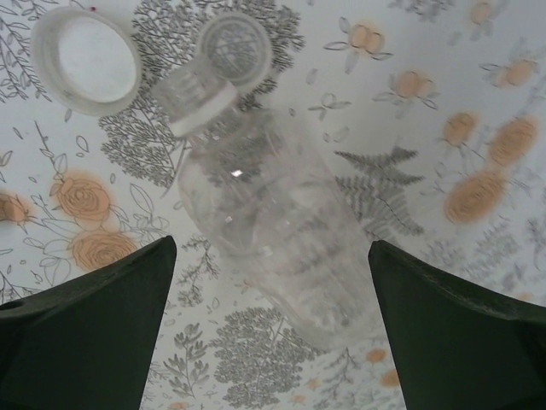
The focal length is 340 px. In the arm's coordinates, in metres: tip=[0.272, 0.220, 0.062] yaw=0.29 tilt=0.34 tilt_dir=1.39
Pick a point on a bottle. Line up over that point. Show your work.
Bottle: at (260, 194)
Going straight down, the gripper lands at: (257, 188)
Error right in the picture ≈ 0.002 m
Error up in the picture ≈ -0.004 m
Picture right, in the arm's axes = (cos(yaw), sin(yaw)) = (cos(0.29), sin(0.29)) = (0.958, 0.286)
Picture up, in the arm's axes = (-sin(yaw), cos(yaw)) = (-0.286, 0.958)
Move = error right * picture right + error up * picture up = 0.002 * (0.958, 0.286) + (-0.004) * (-0.286, 0.958) = (0.003, -0.003) m
New position = tip + move = (0.272, 0.220) + (0.003, -0.003) = (0.275, 0.217) m
Distance to move = sqrt(0.003^2 + (-0.003)^2) = 0.004 m
Lined up before moving (within 0.02 m)? 0.004 < 0.02, so yes
